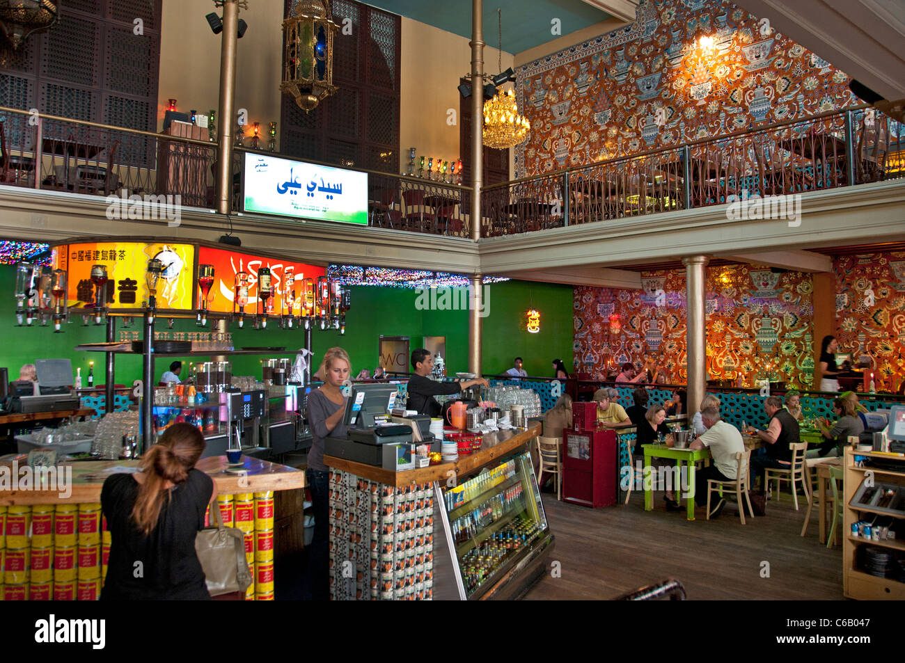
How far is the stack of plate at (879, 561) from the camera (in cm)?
452.0
